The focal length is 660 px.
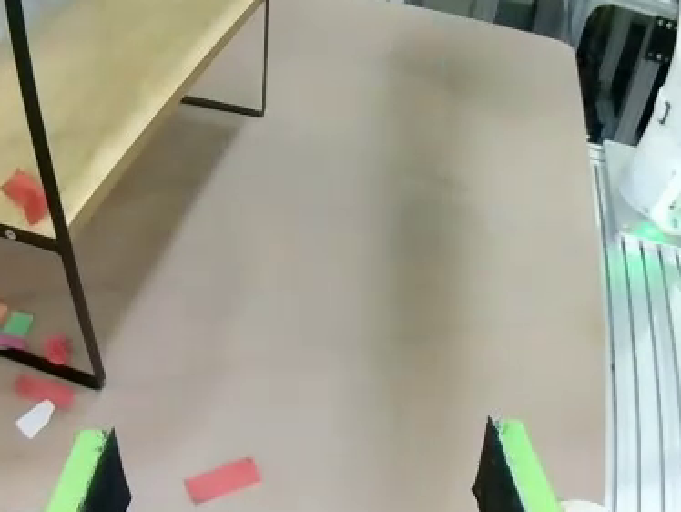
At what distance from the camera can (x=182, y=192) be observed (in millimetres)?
650

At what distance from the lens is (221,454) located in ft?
1.495

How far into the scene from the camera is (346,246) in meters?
0.621

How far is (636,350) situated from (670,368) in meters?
0.051

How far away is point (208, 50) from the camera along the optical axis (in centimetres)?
54.3

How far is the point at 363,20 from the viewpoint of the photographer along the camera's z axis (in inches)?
38.18

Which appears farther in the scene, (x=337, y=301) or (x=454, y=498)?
(x=337, y=301)

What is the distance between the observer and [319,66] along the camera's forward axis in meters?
0.855

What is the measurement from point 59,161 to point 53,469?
21.9 cm

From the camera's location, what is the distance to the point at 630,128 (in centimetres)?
207.5

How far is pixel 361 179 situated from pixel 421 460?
1.061ft

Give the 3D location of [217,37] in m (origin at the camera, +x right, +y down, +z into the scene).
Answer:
(-0.107, -0.195, 0.562)

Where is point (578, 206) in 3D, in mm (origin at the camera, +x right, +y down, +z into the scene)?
(265, -54, 705)

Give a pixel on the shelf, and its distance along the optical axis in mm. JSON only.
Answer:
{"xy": [53, 35], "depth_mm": 542}

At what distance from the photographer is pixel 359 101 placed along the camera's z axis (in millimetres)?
807

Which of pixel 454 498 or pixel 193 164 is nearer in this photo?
pixel 454 498

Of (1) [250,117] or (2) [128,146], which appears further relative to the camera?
(1) [250,117]

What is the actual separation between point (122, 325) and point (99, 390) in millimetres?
66
